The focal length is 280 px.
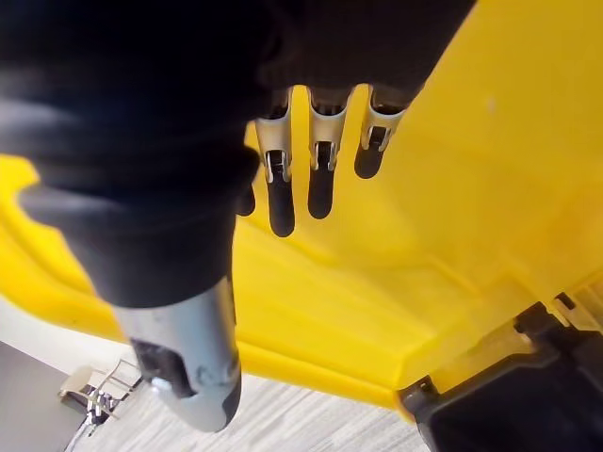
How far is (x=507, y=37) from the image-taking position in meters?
0.145

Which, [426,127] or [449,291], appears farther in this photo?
[449,291]

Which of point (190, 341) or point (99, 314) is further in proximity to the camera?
point (99, 314)

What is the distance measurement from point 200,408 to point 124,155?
0.208 feet

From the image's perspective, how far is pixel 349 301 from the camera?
0.233 meters

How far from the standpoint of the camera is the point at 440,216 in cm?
20.7

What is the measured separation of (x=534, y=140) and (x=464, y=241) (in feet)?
0.261

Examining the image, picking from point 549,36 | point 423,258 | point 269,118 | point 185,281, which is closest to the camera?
point 185,281

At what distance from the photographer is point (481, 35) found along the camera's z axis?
14.3 cm

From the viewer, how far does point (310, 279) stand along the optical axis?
21.9 cm

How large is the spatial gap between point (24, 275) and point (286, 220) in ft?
0.457

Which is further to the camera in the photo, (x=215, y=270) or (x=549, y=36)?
(x=549, y=36)

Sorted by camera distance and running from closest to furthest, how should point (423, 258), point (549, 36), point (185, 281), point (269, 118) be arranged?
1. point (185, 281)
2. point (269, 118)
3. point (549, 36)
4. point (423, 258)

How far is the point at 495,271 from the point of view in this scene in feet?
0.758

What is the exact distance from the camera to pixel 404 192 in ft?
0.642

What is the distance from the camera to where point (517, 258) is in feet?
0.733

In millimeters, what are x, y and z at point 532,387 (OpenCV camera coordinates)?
(168, 107, 197)

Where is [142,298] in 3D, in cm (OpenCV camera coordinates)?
(-3.1, 1.3, 5.8)

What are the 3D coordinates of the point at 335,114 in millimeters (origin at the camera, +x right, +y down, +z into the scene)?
(16, -48, 112)

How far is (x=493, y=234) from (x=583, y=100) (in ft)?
0.322

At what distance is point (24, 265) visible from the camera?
0.144 m

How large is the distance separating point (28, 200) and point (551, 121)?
0.820ft

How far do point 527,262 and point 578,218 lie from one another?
0.044 metres
